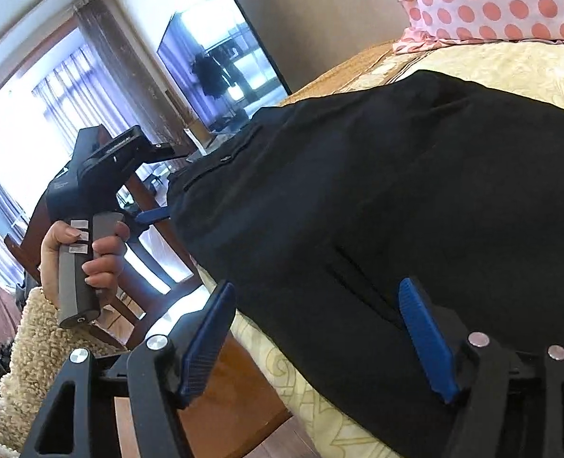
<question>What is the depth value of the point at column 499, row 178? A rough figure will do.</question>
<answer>0.12 meters</answer>
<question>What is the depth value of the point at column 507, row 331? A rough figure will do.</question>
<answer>0.08 meters</answer>
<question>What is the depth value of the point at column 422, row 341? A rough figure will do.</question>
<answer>0.08 meters</answer>
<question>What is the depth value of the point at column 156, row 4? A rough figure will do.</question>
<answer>1.56 meters</answer>
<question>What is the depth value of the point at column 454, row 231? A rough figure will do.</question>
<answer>0.12 meters</answer>
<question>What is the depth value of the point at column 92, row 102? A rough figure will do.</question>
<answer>2.57 meters</answer>
